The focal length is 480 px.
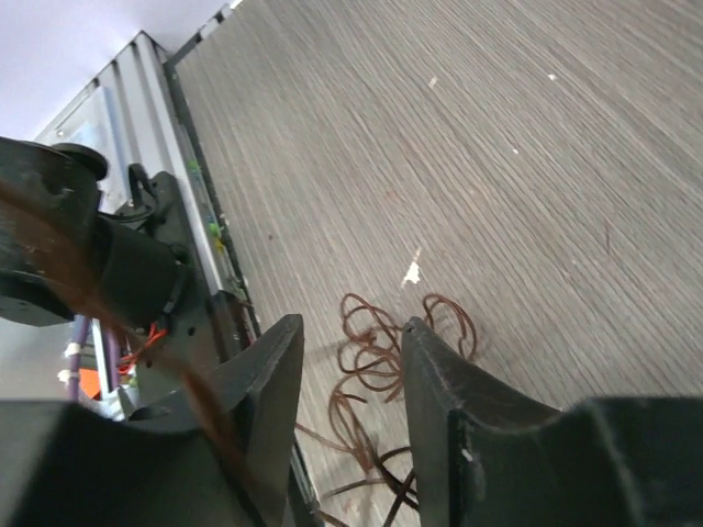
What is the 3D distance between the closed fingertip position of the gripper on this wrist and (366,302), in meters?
0.112

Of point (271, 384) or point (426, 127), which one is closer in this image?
point (271, 384)

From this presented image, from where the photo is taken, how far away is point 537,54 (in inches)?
10.14

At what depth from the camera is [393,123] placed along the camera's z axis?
292 mm

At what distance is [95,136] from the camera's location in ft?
1.542

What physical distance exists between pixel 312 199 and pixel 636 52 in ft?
0.630

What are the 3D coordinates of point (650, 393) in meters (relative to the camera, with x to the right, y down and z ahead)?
(0.118, 0.051, 0.183)

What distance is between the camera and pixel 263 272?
0.306 m

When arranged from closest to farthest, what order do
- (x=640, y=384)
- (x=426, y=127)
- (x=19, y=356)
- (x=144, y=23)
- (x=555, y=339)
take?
(x=640, y=384)
(x=555, y=339)
(x=426, y=127)
(x=19, y=356)
(x=144, y=23)

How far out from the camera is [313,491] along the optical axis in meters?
0.241

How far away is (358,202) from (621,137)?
0.462 ft

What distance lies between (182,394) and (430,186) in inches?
8.07

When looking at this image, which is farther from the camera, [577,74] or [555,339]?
[577,74]

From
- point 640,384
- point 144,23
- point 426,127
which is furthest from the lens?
point 144,23

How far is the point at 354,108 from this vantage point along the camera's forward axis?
31.4 cm

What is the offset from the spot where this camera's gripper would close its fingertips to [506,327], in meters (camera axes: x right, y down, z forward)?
(0.073, 0.010, 0.070)

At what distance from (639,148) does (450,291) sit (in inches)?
4.28

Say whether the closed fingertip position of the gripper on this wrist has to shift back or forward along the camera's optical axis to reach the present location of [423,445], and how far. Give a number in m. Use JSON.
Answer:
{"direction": "back", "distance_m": 0.053}

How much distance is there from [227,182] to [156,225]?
0.209ft

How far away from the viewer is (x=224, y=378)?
9.3 cm

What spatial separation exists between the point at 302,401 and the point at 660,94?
0.234m

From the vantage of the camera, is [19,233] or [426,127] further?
[426,127]

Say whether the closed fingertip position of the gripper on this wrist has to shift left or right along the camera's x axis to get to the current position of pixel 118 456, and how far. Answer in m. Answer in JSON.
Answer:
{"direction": "left", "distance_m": 0.020}

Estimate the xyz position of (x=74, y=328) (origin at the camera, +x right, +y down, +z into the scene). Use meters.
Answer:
(-0.222, 0.052, 0.380)

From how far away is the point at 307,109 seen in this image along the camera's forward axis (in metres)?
0.336

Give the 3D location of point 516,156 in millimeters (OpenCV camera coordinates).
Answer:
(85, -55, 244)

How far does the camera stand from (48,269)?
22.7 cm
